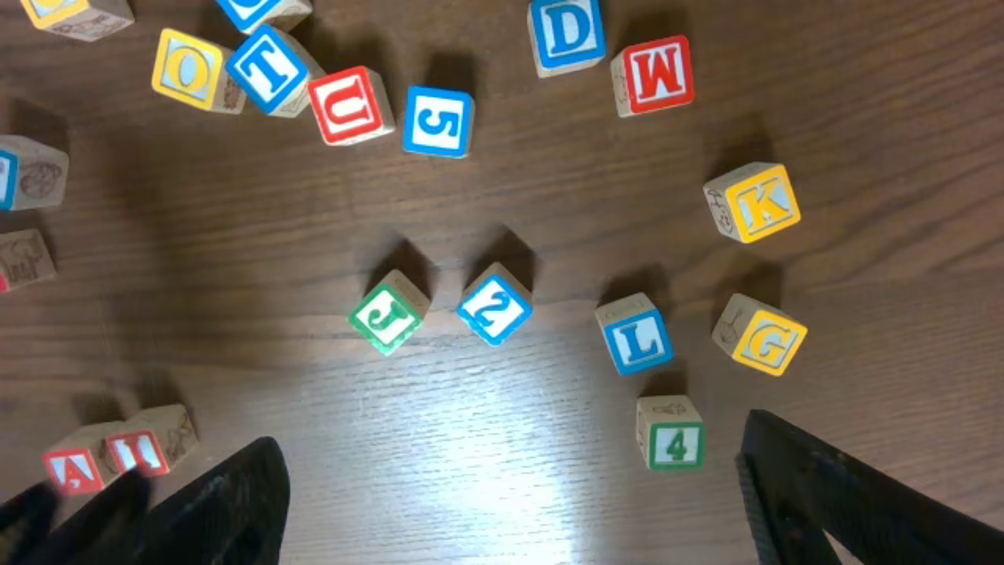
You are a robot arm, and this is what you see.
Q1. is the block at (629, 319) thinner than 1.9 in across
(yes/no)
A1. Yes

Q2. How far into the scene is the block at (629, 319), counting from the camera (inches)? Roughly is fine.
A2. Somewhere near 10 in.

